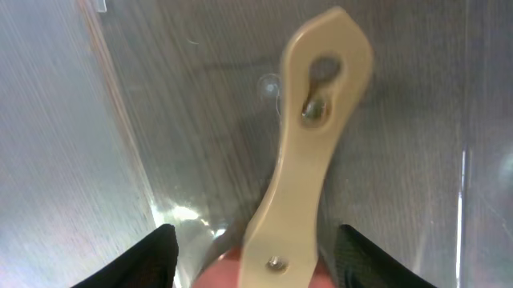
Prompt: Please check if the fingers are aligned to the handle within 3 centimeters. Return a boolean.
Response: True

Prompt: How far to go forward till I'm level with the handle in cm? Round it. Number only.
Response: 2

